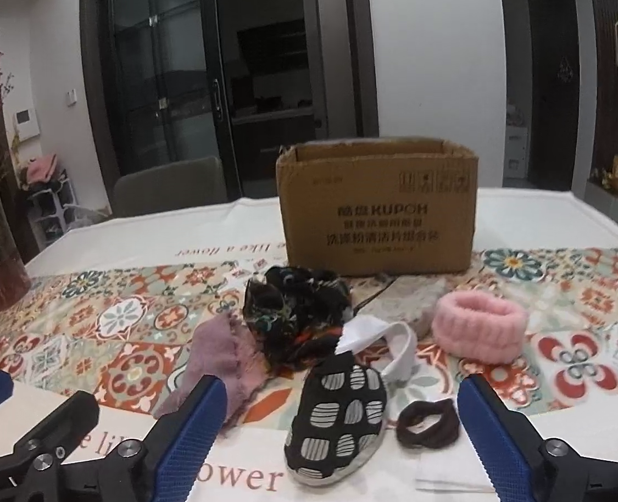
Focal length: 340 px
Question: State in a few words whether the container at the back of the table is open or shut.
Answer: open at the top

Question: In this picture, how far from the camera is the mauve cloth at (220, 357)?
Answer: 29.1cm

Question: What's the depth of the point at (449, 469) in this frame?
Answer: 18.2cm

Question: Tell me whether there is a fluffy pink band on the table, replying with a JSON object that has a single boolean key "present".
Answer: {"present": true}

Question: Let me check the distance from the mauve cloth at (220, 357) to the dark patterned fabric at (298, 314).
Answer: 9.1cm

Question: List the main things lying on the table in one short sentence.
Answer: On the patterned tablecloth there are a cardboard box, a pink fluffy band, a dark brown hair tie, a mauve cloth, a dark patterned fabric bundle, and a black-and-white patterned item with a white strap.

Question: Based on this photo, what's the distance between the open cardboard box at (377, 207) and the point at (449, 469)?
Answer: 27.9cm

